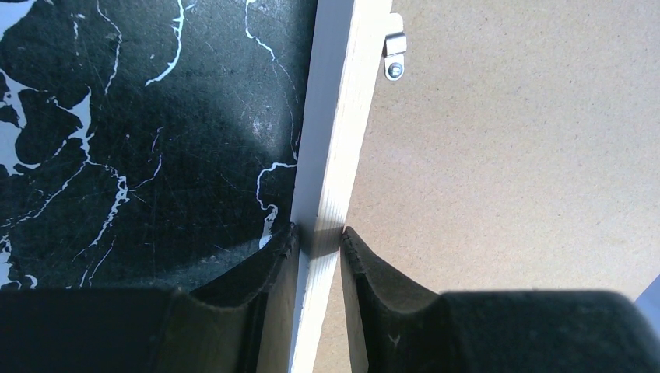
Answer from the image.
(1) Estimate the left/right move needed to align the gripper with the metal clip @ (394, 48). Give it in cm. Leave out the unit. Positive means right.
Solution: +2.9
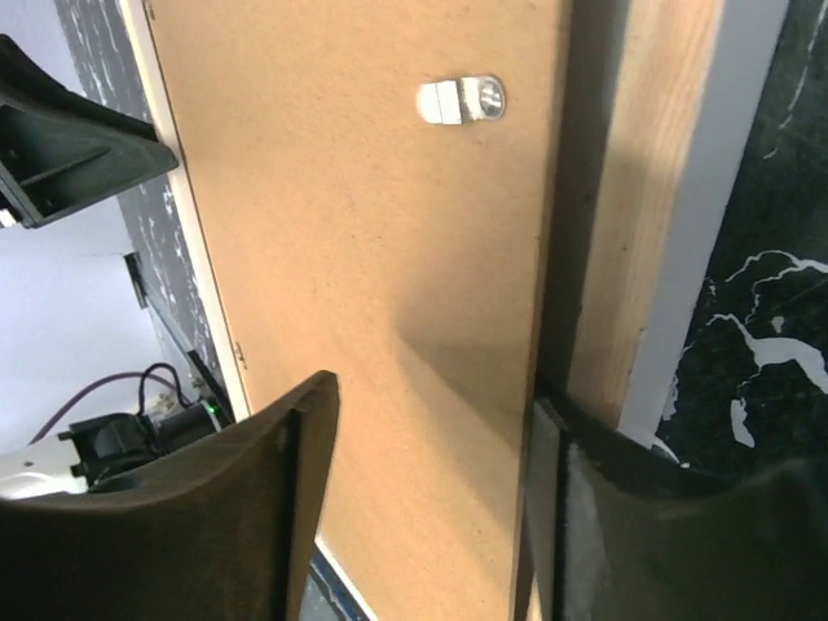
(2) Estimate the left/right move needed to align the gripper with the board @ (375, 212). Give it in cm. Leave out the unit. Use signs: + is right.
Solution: -1.7
